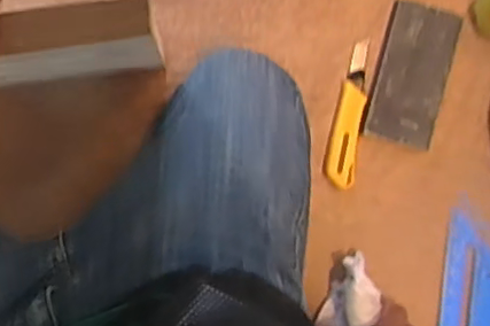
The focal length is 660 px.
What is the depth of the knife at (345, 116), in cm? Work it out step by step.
Edge pixels: (360, 40), (336, 189)
Real size across the view: about 18.7 cm
Size in the image = sqrt((360 - 336)^2 + (189 - 40)^2) = 151 px
Depth = focal length * real size / size in the image = 660 * 18.7 / 151 = 81.7 cm
